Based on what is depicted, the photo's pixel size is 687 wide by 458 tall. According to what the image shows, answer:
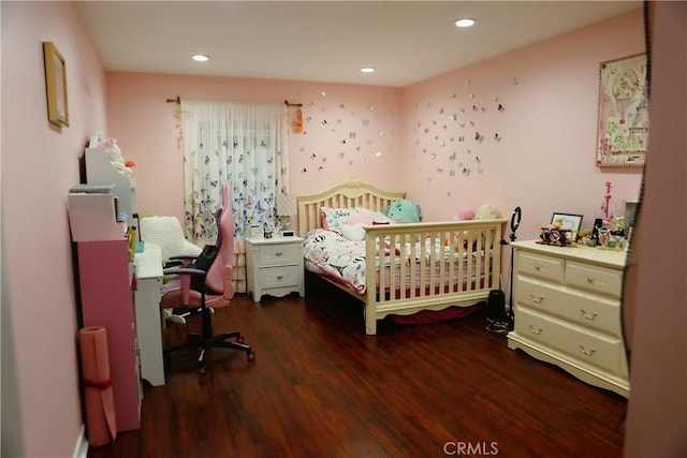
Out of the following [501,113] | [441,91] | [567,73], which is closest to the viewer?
[567,73]

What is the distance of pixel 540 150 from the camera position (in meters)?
3.83

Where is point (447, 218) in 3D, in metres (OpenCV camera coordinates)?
(1.11, -0.12, 5.04)

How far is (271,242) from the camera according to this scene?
4.79 m

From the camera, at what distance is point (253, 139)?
16.9 feet

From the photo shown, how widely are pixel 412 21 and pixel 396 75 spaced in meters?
1.80

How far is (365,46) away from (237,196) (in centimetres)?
217

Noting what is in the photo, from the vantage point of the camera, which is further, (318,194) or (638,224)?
(318,194)

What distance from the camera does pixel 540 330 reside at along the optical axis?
3.17 m

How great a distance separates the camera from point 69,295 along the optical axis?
210 centimetres

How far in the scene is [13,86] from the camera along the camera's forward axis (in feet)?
4.83

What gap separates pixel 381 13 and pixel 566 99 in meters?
1.59

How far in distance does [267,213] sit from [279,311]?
1.26 metres

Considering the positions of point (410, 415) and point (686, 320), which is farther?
point (410, 415)

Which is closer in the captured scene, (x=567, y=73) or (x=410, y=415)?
(x=410, y=415)

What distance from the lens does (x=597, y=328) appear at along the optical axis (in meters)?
2.79

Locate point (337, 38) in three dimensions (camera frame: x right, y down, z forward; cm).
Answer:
(-5, -146, 359)

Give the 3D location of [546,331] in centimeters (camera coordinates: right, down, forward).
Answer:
(135, 68, 312)

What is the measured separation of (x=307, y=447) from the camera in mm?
2193

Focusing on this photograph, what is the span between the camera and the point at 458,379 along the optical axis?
290cm

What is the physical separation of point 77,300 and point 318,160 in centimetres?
350

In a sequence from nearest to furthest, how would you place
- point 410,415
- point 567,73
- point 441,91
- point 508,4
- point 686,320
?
point 686,320 → point 410,415 → point 508,4 → point 567,73 → point 441,91

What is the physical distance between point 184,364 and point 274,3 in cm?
240
